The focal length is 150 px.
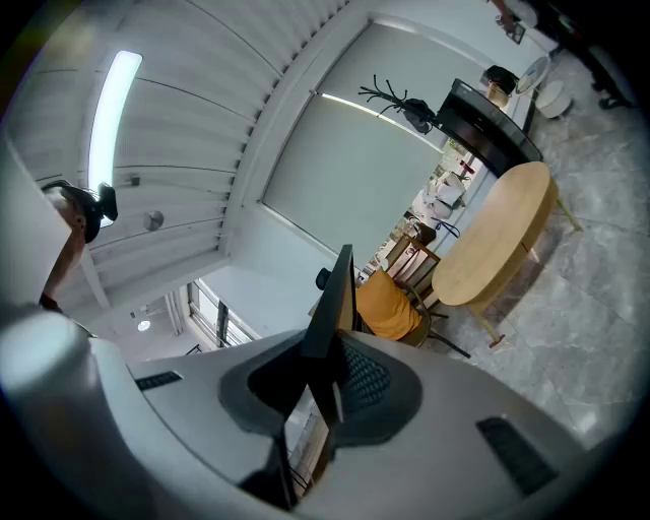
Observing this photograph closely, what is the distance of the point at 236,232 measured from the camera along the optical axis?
222.9 cm

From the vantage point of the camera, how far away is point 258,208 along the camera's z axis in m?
2.03

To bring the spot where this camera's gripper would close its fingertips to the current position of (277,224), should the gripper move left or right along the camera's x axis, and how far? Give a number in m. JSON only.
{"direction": "left", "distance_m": 0.619}

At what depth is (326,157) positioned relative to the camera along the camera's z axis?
1.68 metres

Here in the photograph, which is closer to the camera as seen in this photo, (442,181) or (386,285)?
(386,285)

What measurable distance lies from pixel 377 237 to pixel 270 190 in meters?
1.62

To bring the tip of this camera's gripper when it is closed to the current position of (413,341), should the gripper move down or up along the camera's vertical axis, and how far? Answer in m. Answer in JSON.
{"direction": "down", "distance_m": 0.470}

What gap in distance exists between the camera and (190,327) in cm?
477.7

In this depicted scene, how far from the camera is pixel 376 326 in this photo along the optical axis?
1064 mm

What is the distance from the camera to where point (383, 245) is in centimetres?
189.0

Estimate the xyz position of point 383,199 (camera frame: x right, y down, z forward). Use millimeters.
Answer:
(669, -671, 1647)

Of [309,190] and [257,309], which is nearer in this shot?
[309,190]

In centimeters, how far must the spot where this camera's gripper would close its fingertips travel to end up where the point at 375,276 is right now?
111.1

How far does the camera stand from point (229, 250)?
2384 mm

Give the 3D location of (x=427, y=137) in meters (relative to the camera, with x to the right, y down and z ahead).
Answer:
(1.122, -1.326, 1.250)

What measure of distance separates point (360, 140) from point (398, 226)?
1114mm

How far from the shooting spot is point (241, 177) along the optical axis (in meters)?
1.79

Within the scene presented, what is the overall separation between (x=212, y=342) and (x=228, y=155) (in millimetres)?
6707

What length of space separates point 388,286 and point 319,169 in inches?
62.31

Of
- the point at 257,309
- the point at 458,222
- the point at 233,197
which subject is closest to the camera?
the point at 458,222

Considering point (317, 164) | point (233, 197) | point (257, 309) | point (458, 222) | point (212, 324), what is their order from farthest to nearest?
1. point (212, 324)
2. point (257, 309)
3. point (233, 197)
4. point (317, 164)
5. point (458, 222)

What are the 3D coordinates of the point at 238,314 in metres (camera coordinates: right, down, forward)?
(-1.884, 1.226, 2.955)

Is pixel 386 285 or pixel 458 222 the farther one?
pixel 458 222

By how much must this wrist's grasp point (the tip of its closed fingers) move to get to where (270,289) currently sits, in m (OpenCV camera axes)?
(-0.871, 0.466, 2.257)

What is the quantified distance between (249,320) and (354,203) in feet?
9.73

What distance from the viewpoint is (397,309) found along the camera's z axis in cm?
100.1

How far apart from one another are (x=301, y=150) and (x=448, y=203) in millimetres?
1814
